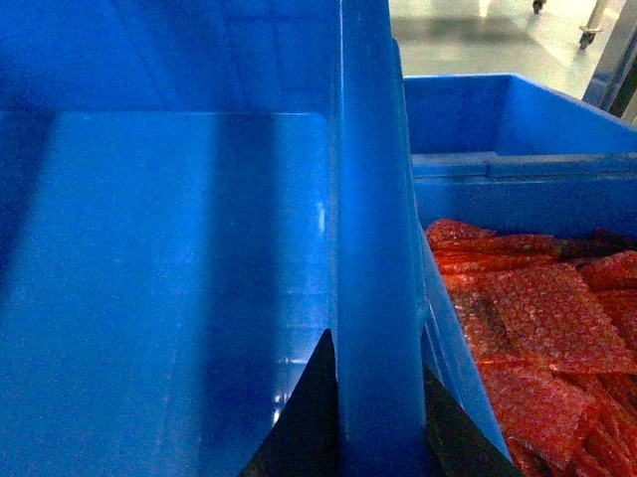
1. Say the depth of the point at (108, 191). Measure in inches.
10.7 inches
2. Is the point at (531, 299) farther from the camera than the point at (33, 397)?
yes
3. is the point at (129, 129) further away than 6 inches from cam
yes
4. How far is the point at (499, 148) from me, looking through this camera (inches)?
29.8 inches
